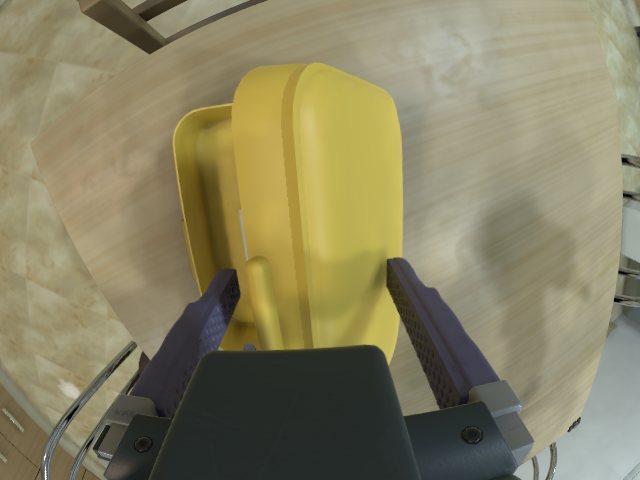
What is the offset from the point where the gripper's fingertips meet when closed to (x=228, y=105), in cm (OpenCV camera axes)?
(-5.9, -11.4, 2.9)

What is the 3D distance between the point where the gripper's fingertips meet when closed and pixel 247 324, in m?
0.157

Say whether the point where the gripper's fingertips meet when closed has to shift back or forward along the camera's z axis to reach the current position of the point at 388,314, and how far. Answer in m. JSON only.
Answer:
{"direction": "forward", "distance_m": 0.029}

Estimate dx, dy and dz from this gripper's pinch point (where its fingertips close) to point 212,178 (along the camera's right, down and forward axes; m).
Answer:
(-0.086, -0.072, 0.081)

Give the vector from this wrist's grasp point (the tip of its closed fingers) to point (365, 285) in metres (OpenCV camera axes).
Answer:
(0.026, 0.001, -0.023)

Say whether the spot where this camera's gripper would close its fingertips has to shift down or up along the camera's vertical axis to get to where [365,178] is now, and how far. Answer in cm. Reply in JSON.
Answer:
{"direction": "up", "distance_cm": 4.7}

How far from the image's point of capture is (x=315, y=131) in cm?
9.3

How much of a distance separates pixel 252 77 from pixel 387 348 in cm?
18.7

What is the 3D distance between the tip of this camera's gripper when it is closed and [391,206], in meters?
0.061

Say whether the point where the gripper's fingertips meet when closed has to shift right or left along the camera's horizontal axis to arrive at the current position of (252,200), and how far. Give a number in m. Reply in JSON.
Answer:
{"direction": "left", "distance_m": 0.018}

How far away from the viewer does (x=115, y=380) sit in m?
1.154

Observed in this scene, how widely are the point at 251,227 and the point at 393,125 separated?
0.111 m

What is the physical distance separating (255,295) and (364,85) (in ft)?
0.338

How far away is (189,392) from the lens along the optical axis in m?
0.039

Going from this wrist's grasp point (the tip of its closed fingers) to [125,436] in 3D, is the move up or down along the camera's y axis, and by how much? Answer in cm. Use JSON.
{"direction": "down", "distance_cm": 2.3}

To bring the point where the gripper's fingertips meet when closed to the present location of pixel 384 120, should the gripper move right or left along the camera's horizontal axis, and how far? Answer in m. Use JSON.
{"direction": "right", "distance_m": 0.038}

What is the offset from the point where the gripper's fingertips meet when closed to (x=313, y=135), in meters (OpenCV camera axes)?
(0.002, -0.053, -0.075)

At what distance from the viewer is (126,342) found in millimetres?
1100

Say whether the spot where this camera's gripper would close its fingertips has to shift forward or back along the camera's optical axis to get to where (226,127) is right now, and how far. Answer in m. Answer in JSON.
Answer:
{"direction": "forward", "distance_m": 0.069}

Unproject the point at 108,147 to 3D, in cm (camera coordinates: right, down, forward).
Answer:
(-19.0, -8.3, 22.7)
